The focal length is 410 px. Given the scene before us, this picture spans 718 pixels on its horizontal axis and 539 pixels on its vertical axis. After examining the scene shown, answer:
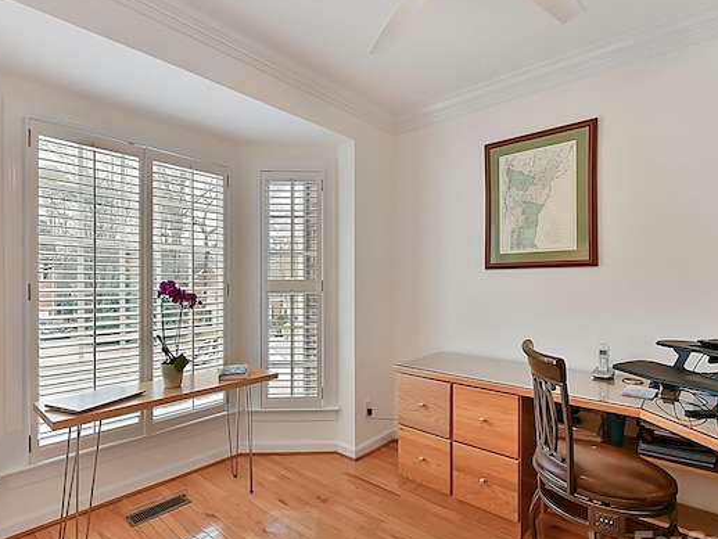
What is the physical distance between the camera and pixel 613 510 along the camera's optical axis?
1477 mm

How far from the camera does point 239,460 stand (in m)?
3.01

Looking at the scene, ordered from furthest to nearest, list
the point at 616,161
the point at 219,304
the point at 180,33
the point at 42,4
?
the point at 219,304 → the point at 616,161 → the point at 180,33 → the point at 42,4

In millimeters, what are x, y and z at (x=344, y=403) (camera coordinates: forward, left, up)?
(3205, 123, -1071)

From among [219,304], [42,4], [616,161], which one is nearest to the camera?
[42,4]

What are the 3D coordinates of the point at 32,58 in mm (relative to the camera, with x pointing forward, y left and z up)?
(1925, 1600, 1029)

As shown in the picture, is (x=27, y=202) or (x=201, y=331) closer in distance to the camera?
(x=27, y=202)

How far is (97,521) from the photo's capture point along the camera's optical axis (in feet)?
7.13

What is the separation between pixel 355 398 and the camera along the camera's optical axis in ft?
10.4

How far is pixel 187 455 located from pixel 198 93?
2.39 meters

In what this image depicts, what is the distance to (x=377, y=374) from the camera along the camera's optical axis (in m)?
3.37

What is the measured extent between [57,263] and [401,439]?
2349 millimetres

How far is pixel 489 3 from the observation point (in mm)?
2111

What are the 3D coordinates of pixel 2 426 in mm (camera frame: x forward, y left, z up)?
(1980, 1853, -814)

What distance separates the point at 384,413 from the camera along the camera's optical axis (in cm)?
343

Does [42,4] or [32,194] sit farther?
[32,194]

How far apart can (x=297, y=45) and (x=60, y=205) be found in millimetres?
1647

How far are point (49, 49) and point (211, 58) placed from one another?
74 cm

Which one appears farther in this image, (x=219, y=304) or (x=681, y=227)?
(x=219, y=304)

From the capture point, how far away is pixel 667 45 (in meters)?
2.37

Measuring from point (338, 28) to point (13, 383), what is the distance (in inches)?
102

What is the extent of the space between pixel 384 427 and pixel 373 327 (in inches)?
34.4

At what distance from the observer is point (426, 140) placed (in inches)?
133
